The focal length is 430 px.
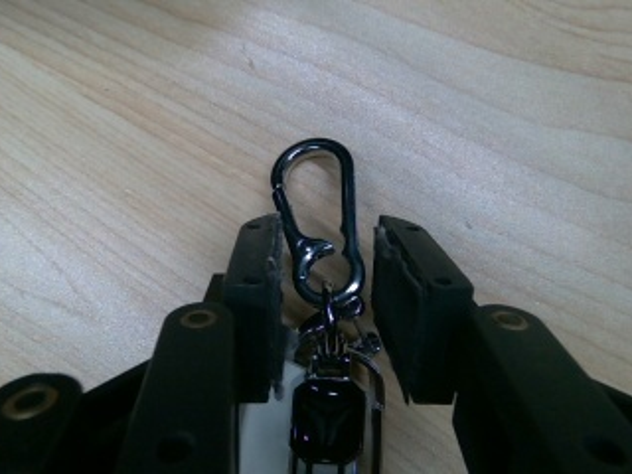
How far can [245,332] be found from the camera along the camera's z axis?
73 mm

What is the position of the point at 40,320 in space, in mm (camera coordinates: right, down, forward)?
(-74, 22, 111)

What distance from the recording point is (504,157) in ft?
0.39

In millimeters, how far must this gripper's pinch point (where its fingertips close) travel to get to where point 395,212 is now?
23

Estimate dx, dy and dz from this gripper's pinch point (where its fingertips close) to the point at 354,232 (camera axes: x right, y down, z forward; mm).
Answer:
(7, -8, 0)

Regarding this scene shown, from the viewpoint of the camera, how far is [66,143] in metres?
0.11

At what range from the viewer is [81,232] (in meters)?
0.11

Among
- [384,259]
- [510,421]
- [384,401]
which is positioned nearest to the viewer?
[510,421]

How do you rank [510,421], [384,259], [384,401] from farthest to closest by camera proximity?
1. [384,401]
2. [384,259]
3. [510,421]

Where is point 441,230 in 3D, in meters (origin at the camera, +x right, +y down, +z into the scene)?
(0.034, -0.002, 0.118)

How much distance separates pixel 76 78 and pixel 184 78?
30 mm

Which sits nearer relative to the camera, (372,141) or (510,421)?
(510,421)

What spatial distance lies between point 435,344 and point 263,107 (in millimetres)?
77

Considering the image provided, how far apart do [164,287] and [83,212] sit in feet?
0.10

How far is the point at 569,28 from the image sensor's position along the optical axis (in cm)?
12.3

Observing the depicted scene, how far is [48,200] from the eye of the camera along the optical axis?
0.368ft

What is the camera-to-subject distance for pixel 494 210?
0.12 meters

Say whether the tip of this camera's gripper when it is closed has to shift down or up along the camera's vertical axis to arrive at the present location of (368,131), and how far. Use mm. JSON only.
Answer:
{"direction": "up", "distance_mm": 35}

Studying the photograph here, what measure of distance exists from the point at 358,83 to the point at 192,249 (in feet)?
0.21

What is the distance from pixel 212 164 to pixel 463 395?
82 millimetres

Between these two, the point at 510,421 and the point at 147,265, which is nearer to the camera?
the point at 510,421

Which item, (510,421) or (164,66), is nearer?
(510,421)

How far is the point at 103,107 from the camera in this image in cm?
11.4

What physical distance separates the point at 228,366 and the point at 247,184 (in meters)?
0.07

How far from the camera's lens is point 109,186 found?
113 millimetres

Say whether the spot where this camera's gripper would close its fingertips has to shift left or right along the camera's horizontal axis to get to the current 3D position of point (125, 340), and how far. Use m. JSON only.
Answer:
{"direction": "left", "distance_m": 0.054}

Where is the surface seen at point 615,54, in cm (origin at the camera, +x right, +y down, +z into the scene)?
(8.3, -5.1, 12.3)
